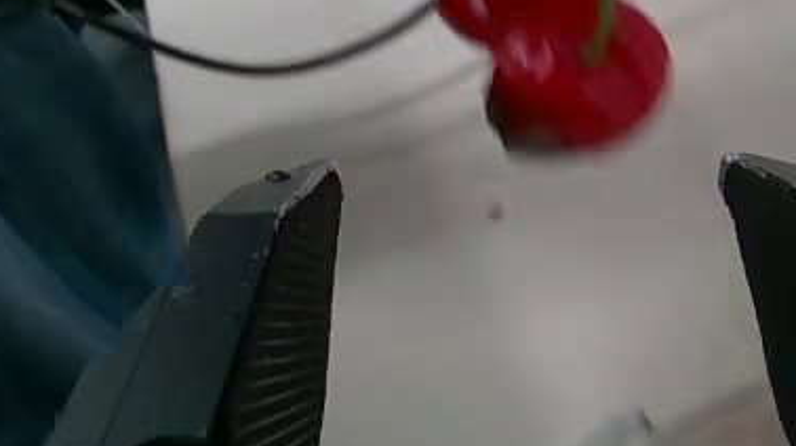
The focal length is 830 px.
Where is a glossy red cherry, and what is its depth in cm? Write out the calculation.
Position in the image: (559, 97)
Endpoints: (487, 102), (670, 61)
Size in the image = √((670 - 487)² + (102 - 61)²) = 188 px
Physical size ≈ 2.9 cm
Depth = focal length × physical size / size in the image = 830 × 2.9 / 188 = 12.8 cm
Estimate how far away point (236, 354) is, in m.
0.062
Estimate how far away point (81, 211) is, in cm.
86.4
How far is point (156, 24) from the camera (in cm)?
44.7
